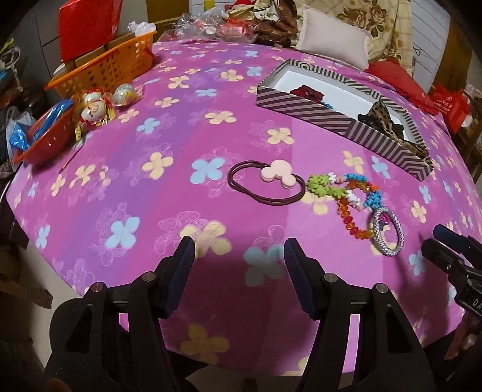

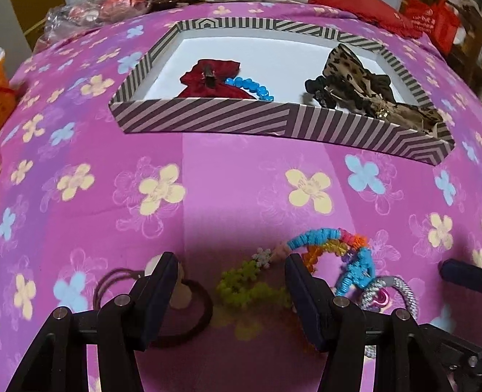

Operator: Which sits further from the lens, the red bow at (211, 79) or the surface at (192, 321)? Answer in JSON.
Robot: {"value": "red bow at (211, 79)"}
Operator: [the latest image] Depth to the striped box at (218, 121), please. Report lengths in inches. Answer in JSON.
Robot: {"value_in": 7}
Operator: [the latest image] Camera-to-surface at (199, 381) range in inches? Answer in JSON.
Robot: {"value_in": 4}
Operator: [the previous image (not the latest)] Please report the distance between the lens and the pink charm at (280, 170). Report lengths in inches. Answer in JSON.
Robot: {"value_in": 7}
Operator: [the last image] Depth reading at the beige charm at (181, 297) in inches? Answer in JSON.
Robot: {"value_in": 5}
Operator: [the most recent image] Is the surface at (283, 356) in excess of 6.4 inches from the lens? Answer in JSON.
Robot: {"value": false}
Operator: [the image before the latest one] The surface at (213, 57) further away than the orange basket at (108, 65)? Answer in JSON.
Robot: {"value": true}
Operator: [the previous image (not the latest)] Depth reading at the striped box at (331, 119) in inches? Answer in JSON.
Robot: {"value_in": 9}
